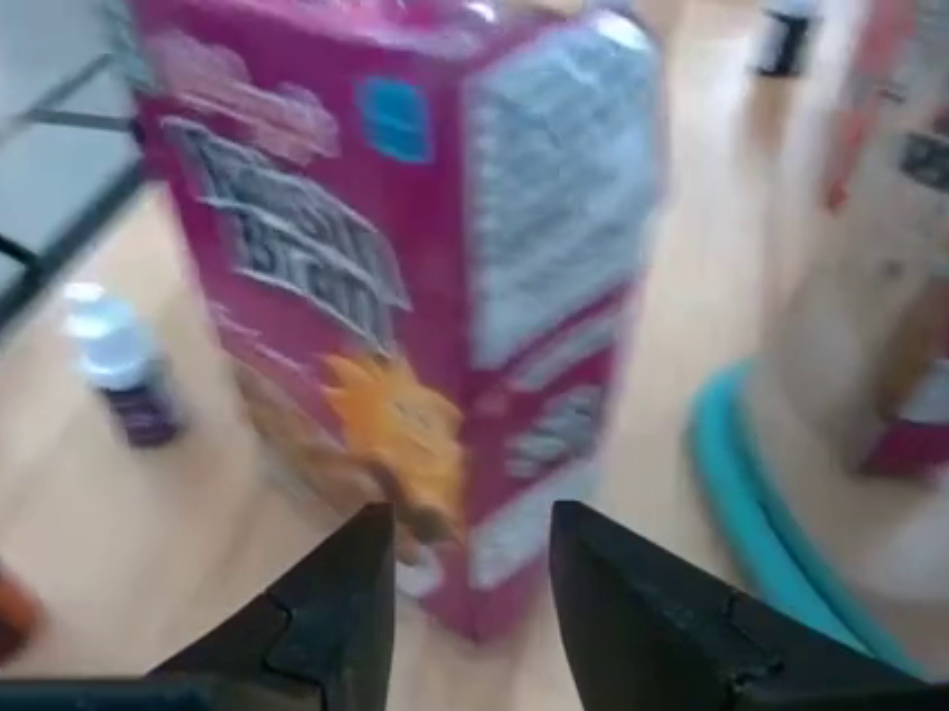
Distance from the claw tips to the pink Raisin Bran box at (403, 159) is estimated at 55 millimetres.
